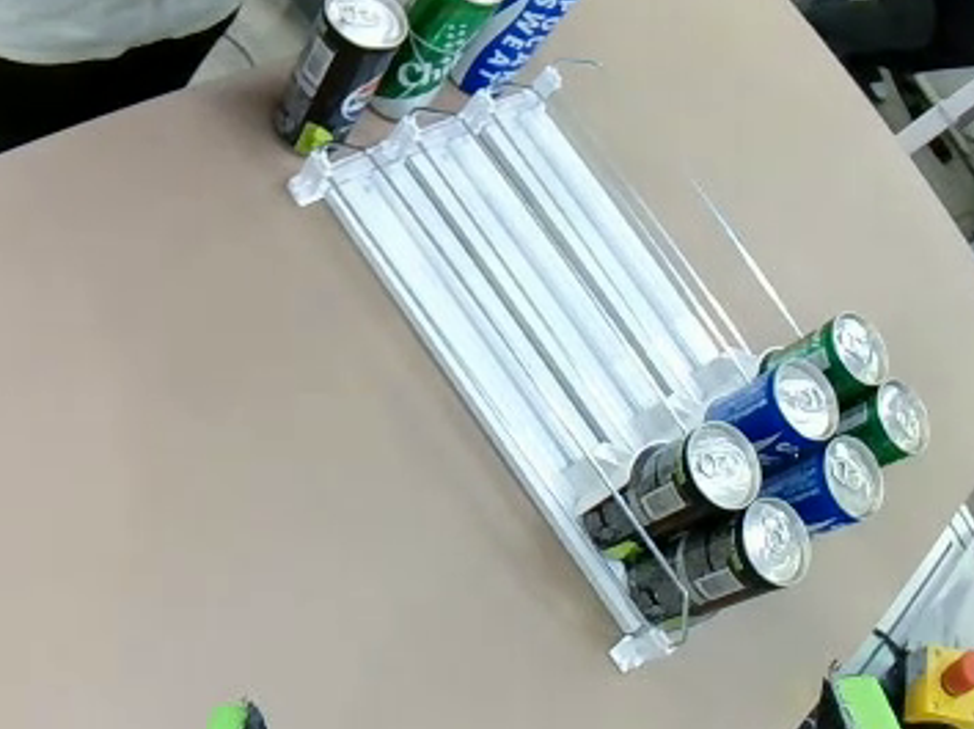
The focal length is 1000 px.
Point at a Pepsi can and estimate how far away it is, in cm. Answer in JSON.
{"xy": [785, 408], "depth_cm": 55.5}
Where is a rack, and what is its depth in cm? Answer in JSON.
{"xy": [540, 281], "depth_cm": 68.2}
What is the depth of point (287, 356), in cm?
58.3
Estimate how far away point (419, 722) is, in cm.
54.1
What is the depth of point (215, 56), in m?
1.69
